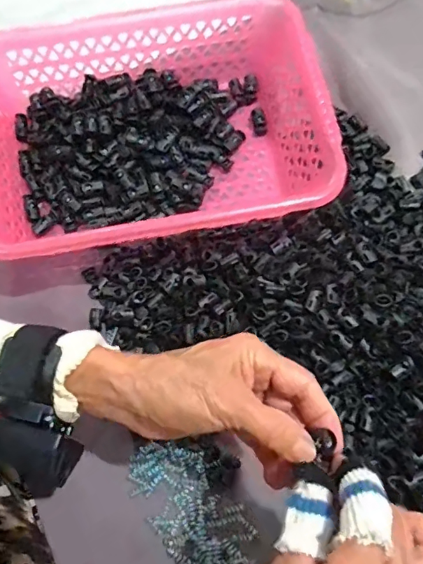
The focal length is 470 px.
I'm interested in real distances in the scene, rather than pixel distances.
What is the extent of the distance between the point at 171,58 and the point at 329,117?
175 mm

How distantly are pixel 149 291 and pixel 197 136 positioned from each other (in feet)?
0.546

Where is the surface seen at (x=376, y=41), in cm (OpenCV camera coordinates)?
(16.9, -24.8, 52.5)

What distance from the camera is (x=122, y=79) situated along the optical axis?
1.563 feet

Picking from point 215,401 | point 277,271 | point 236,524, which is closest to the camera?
point 215,401

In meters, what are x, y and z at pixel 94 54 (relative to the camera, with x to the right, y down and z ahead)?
(-0.113, -0.216, 0.461)

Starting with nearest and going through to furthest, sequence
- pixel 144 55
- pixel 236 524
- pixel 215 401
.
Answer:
pixel 215 401
pixel 236 524
pixel 144 55

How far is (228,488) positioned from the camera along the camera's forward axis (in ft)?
1.229

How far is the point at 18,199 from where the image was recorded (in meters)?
0.434

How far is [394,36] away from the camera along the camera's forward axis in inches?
20.94

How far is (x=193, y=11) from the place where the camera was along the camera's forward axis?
0.453m

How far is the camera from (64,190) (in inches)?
17.55

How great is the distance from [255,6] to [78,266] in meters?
0.295

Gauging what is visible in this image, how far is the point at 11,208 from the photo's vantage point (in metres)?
0.419

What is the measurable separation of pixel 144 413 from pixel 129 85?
346 mm

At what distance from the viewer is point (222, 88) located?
512mm

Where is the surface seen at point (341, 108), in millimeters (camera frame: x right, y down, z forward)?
(127, -170, 491)

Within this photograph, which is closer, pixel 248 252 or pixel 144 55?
pixel 248 252

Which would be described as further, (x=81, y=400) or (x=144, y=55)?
(x=144, y=55)

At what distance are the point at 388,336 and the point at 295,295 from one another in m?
0.079

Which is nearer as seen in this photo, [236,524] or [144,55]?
[236,524]

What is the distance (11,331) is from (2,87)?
29.6cm

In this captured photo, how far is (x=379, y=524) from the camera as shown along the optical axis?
21.0 centimetres
